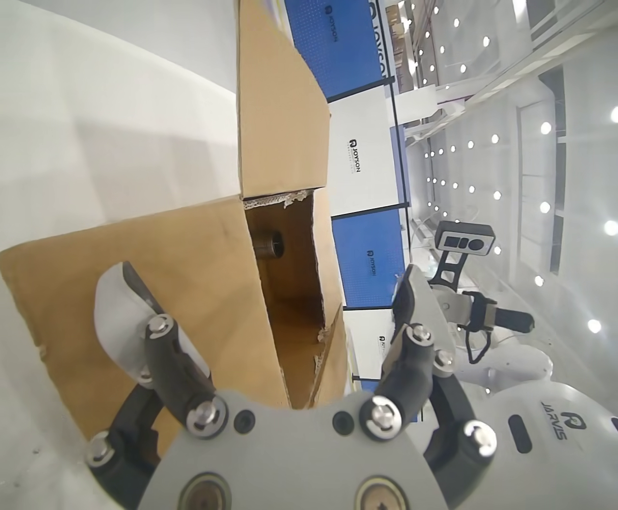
- Estimate the camera's range to the point at (527, 98). Use mm. A rough figure will do. Digits only.
= 3791
- What depth would a depth sensor at the camera report for the point at (448, 100) in mm? A rough figure will do. Digits only.
= 4512
- camera-to-point at (206, 352) minus camera-to-point at (141, 439) in mm? A rough figure will do. Digits only.
= 63
- Estimate depth: the point at (115, 493). Use mm. A rough figure will do. Digits only.
= 54
- Depth check: which is nearer the camera, the point at (416, 109) or the point at (65, 445)?
= point at (65, 445)
- I'd like to know the distance between the point at (416, 109) and the point at (527, 98). Use mm. A rough figure will do. Digits only.
= 1951
- Report the point-to-point distance between the point at (115, 493) and the point at (448, 100). Use mm. A rough figure will do. Digits only.
= 6410
- How far apart, point to point, are the point at (65, 445) and the point at (141, 439) in mm? A rough figure will do. Digits only.
= 165
